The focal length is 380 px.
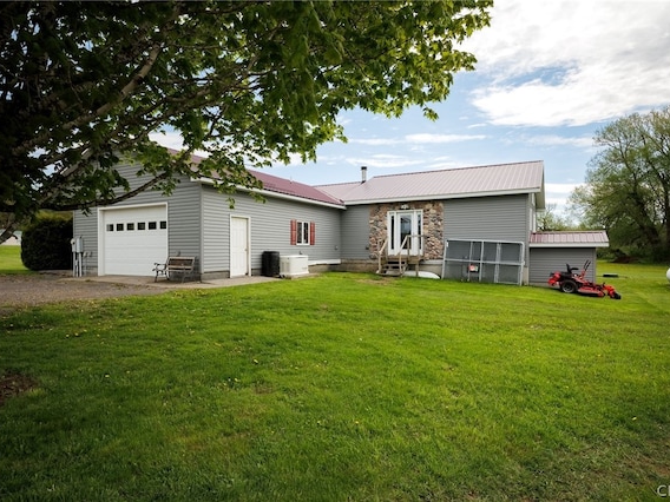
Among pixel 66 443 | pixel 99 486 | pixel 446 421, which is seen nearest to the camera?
pixel 99 486

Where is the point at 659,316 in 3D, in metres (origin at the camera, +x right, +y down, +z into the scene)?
(7.69, 1.55, 9.08)

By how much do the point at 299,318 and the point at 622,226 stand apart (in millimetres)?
34834

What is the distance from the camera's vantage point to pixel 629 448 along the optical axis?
10.2ft

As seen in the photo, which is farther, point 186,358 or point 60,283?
point 60,283

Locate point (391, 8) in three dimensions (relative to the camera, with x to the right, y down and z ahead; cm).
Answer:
(52, -224, 349)

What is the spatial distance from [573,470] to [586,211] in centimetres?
3783

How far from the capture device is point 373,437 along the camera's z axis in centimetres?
298

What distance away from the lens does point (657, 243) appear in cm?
3058

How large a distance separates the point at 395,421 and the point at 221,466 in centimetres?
148

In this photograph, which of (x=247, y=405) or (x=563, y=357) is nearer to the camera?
(x=247, y=405)

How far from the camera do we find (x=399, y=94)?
13.6 feet

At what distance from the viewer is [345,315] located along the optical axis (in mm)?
7205

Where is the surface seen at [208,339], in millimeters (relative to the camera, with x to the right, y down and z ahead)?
(-1792, 1258, 5257)

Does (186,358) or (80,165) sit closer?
(80,165)

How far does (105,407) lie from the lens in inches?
128

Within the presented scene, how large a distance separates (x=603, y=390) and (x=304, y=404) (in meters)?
3.29

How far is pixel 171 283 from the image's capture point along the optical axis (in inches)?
443

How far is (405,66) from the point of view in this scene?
3.80 meters

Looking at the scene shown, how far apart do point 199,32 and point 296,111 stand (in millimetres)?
1937

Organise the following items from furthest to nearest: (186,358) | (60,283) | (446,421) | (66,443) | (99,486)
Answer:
(60,283) → (186,358) → (446,421) → (66,443) → (99,486)

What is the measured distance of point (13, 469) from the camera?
239 centimetres

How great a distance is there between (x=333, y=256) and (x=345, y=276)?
3661 mm
